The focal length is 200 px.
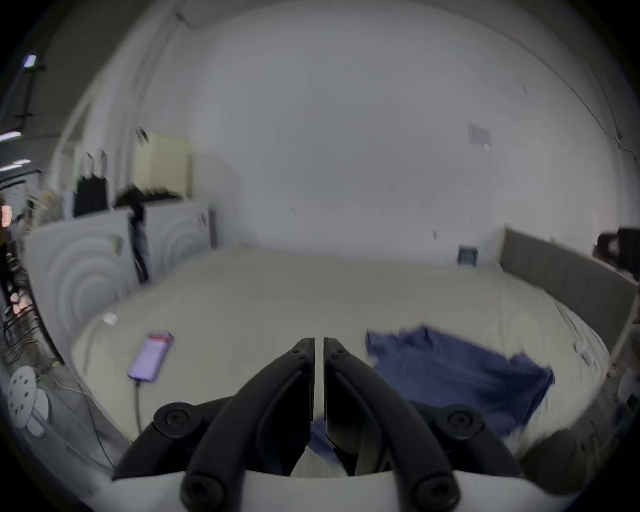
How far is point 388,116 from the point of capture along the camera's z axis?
1.016 meters

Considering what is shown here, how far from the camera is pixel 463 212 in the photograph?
110.3 cm

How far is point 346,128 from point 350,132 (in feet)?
0.137

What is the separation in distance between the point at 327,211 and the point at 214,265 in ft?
2.501

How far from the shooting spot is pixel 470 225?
3.664ft

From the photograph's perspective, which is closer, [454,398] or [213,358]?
[454,398]

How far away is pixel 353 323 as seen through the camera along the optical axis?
539mm

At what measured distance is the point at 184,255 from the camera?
1.035 meters

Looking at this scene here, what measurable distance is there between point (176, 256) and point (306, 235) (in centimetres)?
85.3

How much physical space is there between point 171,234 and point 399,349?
3.955ft

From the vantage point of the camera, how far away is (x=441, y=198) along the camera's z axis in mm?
1110

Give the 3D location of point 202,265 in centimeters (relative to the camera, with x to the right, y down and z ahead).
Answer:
(-59.9, 4.8, 88.7)

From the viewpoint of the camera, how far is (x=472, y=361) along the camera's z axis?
1.159 ft

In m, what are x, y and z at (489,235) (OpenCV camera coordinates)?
(1.277, -0.152, 1.103)

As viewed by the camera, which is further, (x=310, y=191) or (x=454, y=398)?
(x=310, y=191)

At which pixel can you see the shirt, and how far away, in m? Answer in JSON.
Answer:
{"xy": [454, 376], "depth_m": 0.324}

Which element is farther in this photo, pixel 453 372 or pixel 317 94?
pixel 317 94

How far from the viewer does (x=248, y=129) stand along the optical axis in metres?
1.177
